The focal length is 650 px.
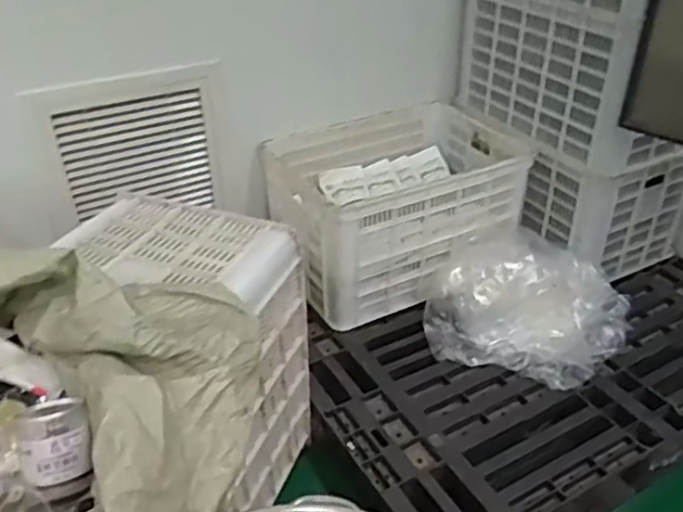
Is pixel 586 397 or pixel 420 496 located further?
pixel 586 397

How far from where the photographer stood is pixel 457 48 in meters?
1.657

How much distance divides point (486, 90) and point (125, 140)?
876 mm

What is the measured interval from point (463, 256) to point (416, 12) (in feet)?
1.935

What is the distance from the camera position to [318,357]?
1.505m

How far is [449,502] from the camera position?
46.59 inches

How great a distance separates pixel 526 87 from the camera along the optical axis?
4.992ft

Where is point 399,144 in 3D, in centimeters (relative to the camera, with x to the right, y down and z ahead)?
(15.6, -30.1, 174.6)

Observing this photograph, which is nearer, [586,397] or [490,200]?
[586,397]

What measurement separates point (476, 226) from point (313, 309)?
446 mm

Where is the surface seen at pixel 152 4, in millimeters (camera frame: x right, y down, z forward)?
(-443, -591, 1520)

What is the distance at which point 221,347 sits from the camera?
2.890 feet

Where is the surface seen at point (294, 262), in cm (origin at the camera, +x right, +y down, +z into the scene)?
(-8.2, 1.2, 113.7)

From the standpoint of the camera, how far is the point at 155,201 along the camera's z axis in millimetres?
1196

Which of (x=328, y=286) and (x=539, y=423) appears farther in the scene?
(x=328, y=286)

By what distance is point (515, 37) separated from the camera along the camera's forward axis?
1498mm

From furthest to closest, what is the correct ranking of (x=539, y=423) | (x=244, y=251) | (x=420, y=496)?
(x=539, y=423)
(x=420, y=496)
(x=244, y=251)

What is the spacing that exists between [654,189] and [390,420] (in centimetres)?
83.6

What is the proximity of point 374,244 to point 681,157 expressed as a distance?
75.6 centimetres

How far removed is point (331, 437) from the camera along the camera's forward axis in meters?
1.331

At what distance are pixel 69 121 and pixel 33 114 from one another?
67 mm

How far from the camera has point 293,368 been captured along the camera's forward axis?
1246mm

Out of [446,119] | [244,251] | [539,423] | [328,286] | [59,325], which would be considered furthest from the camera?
[446,119]
